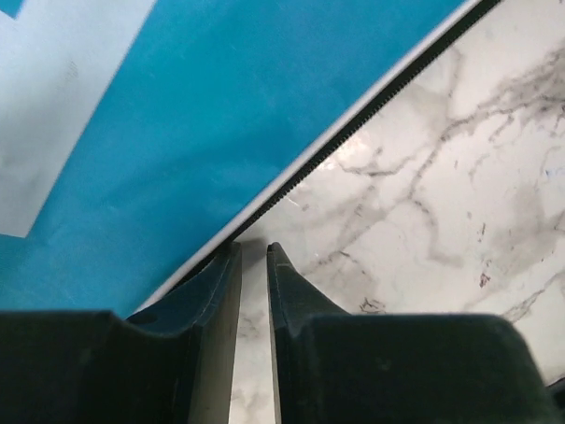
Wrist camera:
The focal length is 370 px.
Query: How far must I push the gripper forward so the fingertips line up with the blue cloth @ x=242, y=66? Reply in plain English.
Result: Looking down the gripper's axis, the fingertips are behind the blue cloth @ x=242, y=66 by 38 mm.
